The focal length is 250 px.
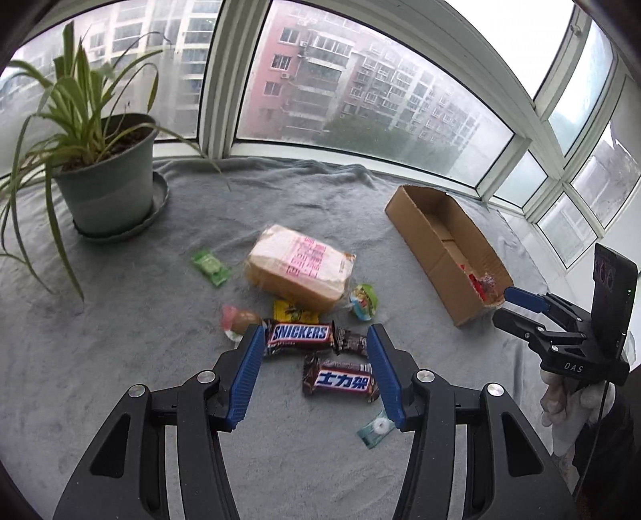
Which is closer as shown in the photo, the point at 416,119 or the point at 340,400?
the point at 340,400

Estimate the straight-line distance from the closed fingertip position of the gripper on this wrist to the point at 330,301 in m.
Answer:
0.107

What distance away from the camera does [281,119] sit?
38.9 centimetres

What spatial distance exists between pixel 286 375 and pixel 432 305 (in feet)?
0.761

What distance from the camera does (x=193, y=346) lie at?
0.642 ft

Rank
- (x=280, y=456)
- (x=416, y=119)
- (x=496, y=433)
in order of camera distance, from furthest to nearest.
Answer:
(x=416, y=119)
(x=280, y=456)
(x=496, y=433)

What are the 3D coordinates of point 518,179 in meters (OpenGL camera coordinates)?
(0.920, 0.393, -0.785)

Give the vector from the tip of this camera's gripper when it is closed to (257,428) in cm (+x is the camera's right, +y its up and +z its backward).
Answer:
(-4.9, -10.2, -4.0)

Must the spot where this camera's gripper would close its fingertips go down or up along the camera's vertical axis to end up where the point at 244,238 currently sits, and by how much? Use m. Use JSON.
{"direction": "up", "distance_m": 0.068}

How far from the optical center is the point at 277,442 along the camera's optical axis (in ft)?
0.551

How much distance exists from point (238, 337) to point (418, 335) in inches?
8.53

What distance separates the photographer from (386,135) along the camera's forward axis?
484mm

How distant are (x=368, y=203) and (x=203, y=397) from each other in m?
0.420

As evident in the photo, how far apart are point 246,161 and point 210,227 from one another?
0.514ft

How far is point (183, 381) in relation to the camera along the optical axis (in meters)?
0.174

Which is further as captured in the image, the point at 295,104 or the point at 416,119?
the point at 416,119

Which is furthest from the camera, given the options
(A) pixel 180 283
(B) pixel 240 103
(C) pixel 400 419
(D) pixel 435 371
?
(B) pixel 240 103

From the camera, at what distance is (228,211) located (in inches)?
12.22

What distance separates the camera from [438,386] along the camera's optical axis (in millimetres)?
67

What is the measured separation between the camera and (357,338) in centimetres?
24.6

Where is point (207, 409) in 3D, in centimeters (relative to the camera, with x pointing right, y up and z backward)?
(-3.3, -4.4, -6.1)

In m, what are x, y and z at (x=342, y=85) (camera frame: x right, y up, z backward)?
(0.048, 0.331, -0.360)

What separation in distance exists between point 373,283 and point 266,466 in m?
0.247

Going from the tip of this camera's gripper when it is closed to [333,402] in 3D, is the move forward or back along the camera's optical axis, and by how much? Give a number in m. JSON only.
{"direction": "forward", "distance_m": 0.075}

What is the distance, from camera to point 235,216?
12.12 inches

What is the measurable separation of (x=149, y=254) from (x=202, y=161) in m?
0.187
